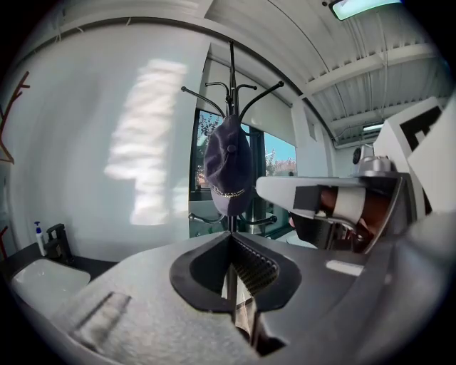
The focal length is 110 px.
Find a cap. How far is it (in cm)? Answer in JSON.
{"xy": [229, 172], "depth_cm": 21.0}
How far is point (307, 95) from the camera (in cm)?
132.5
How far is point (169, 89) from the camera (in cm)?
45.7
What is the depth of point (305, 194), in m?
0.071
